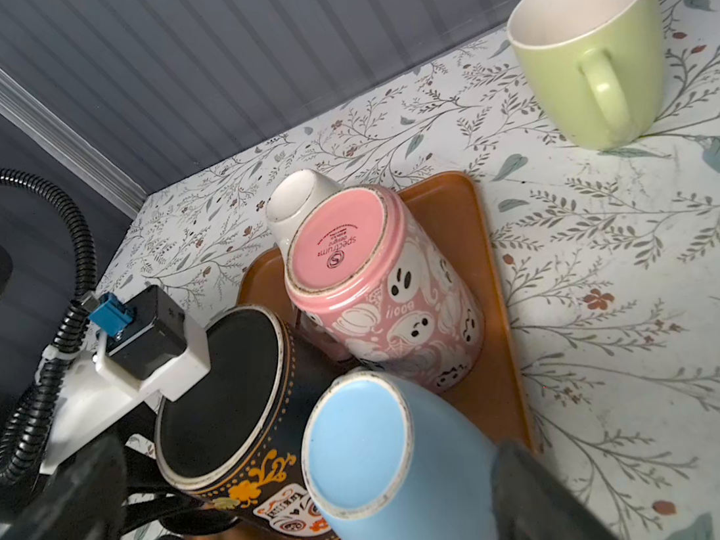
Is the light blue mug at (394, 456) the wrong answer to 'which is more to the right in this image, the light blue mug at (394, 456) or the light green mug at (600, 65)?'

yes

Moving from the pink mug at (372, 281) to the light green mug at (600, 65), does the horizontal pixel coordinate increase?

yes

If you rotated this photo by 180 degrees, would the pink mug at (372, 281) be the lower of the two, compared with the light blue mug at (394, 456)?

yes

